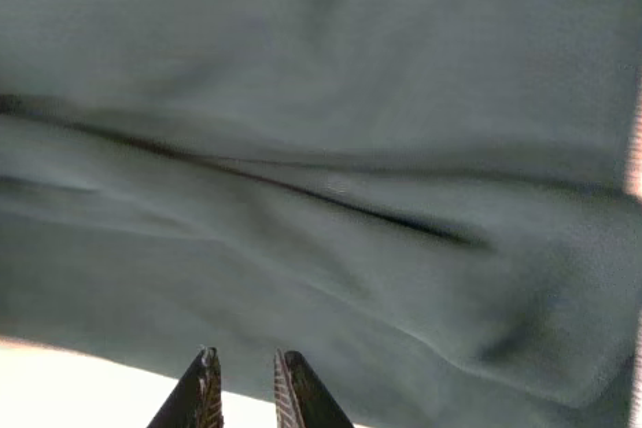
Is the gripper lined up with the cloth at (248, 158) to within 3 centimeters?
Answer: Yes
What's the remaining forward stroke to the cloth? In cm, please. A rough figure will do. Number only.
Answer: 11
